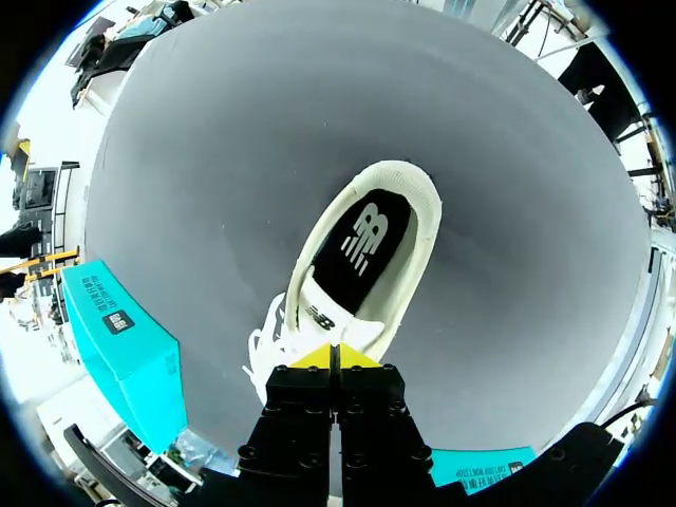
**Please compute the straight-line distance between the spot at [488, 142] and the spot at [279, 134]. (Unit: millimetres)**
234 millimetres

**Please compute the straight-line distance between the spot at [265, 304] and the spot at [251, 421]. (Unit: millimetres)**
240 millimetres

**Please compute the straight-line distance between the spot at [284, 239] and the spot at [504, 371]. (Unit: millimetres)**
331 millimetres

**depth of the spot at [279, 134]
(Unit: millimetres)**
216 millimetres

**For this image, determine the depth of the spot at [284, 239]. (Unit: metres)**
0.231 metres

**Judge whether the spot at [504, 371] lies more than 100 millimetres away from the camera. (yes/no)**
Yes

